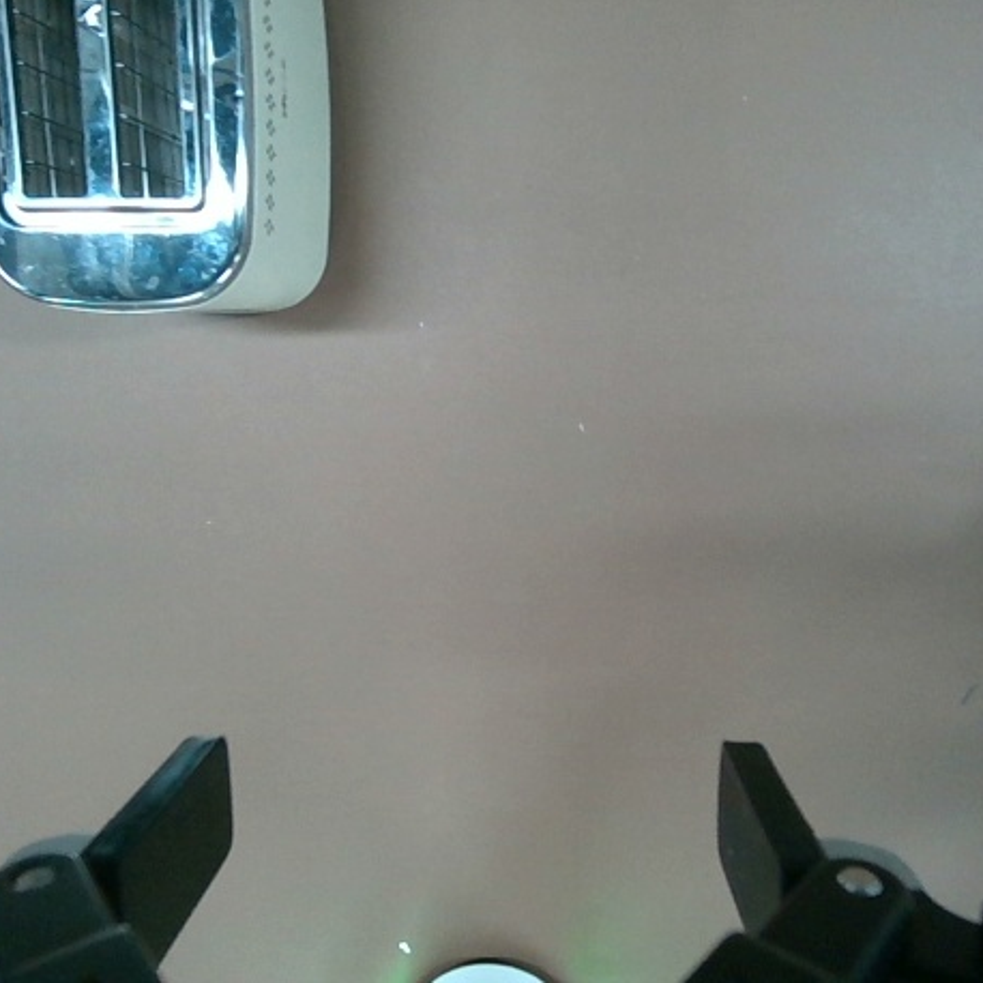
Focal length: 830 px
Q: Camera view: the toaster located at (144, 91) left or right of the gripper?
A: left
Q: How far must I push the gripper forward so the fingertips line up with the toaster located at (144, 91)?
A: 31.1 centimetres
